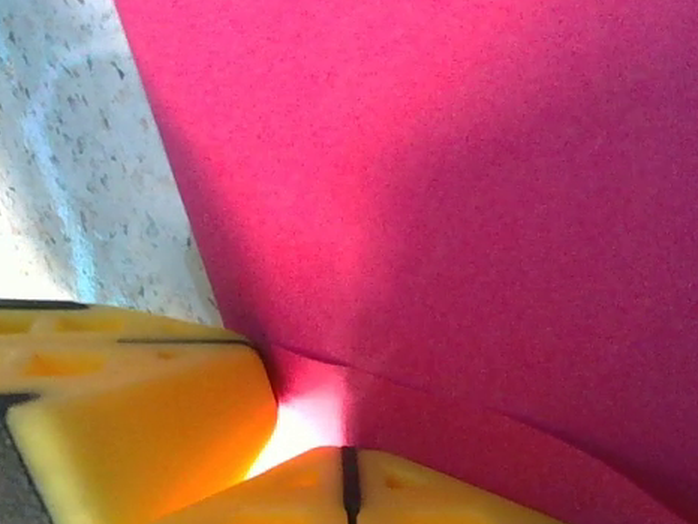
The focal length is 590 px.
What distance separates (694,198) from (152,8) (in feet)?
0.231

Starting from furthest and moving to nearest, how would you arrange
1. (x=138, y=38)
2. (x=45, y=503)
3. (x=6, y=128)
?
(x=6, y=128)
(x=138, y=38)
(x=45, y=503)

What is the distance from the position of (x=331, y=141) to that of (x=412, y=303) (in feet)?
0.070

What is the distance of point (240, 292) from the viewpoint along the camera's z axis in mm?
95

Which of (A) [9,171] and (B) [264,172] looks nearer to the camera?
(B) [264,172]

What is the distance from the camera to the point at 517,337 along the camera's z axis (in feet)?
0.206

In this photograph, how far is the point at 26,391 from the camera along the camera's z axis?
67mm

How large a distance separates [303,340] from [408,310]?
0.90 inches

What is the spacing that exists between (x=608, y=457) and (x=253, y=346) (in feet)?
0.185

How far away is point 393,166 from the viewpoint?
0.064 meters

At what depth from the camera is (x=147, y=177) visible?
100 millimetres

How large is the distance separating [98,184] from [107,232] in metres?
0.011

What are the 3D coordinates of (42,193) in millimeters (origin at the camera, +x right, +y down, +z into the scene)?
(-70, -16, 132)

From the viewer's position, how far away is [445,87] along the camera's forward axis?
56 millimetres

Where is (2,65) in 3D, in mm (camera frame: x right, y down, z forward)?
(-71, -40, 118)

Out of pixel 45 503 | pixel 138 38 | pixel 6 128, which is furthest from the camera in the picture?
pixel 6 128

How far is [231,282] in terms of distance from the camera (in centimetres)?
9.5

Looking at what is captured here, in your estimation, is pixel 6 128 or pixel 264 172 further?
pixel 6 128

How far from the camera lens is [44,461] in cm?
6.3

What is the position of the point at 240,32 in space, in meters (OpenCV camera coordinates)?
(-0.013, -0.028, 0.071)

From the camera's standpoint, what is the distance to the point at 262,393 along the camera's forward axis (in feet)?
0.303
